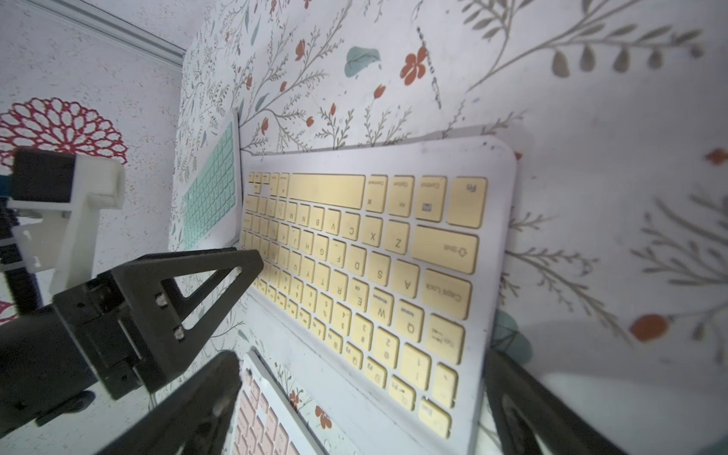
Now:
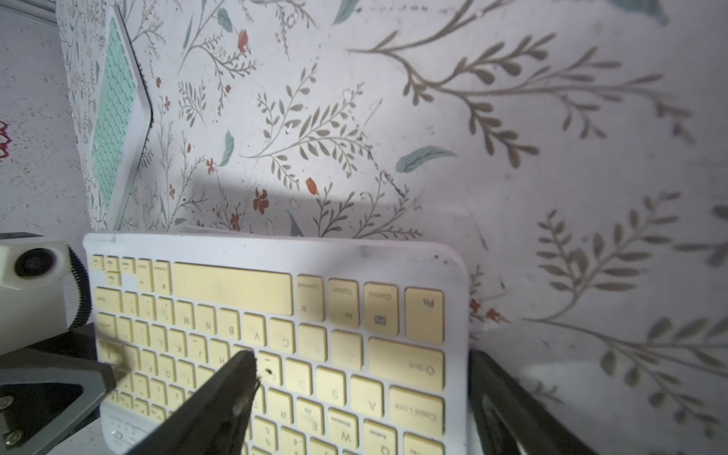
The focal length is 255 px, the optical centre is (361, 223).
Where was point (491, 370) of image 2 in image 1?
on the gripper
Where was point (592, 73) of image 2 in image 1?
out of view
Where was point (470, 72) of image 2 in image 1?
out of view
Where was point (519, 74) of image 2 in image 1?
out of view
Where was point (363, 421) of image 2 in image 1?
moved
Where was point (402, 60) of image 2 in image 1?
out of view
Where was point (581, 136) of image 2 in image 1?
out of view
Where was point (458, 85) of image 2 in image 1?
out of view
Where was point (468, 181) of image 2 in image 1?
out of view
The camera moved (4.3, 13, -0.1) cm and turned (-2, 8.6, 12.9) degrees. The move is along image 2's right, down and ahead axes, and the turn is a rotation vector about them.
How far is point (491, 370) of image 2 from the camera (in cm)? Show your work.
In image 1: it moves with the camera, so can't triangulate
Depth by eye ≈ 8.2 cm
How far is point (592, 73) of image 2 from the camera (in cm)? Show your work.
In image 1: out of view, so can't triangulate
Depth by eye ≈ 7.2 cm
